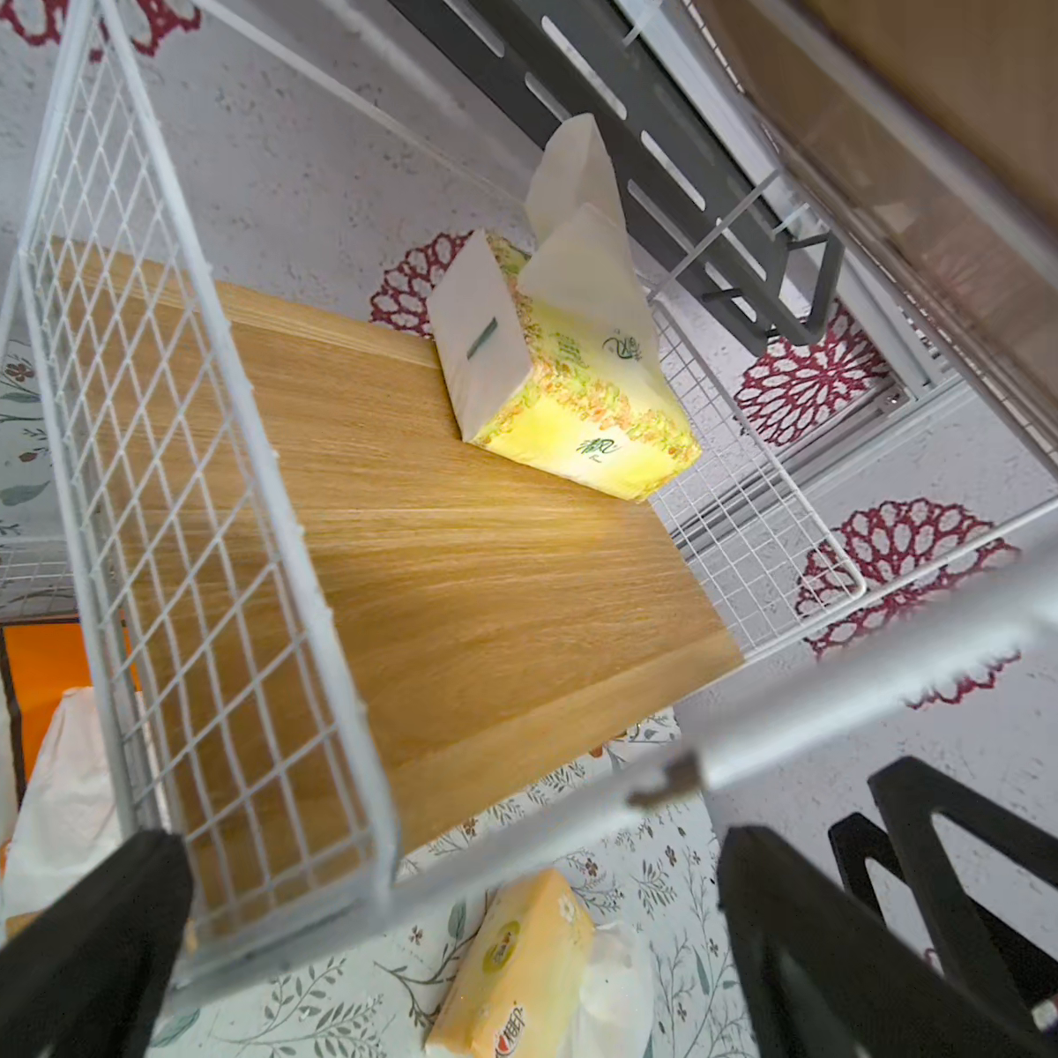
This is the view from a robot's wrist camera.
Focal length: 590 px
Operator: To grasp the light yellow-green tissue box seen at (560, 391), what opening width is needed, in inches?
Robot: about 3 inches
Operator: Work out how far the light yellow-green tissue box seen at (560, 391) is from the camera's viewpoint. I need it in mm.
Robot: about 234 millimetres
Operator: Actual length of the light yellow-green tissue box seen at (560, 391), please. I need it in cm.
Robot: about 14 centimetres
